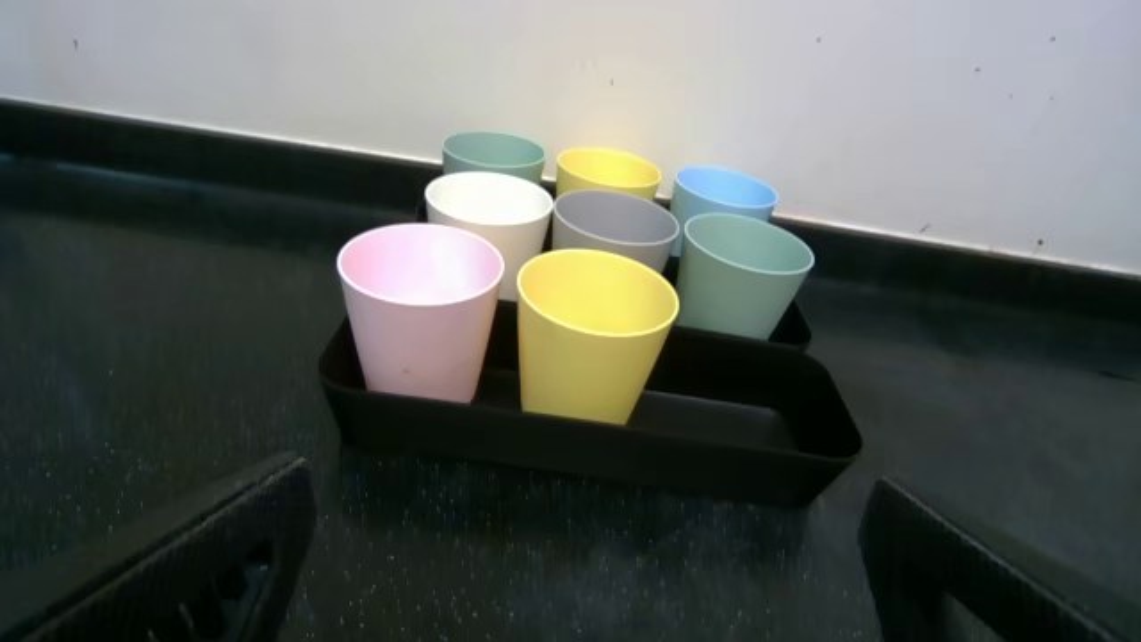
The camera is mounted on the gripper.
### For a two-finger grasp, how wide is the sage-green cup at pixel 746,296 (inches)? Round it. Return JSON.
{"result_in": 3}

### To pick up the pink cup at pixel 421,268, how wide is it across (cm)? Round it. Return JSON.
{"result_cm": 7}

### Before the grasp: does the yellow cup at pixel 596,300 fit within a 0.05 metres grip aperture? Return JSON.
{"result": false}

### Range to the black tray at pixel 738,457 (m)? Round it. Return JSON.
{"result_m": 0.27}

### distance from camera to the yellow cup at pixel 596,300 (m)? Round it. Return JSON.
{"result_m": 0.30}

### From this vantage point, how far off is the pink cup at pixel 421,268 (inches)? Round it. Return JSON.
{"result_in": 12}

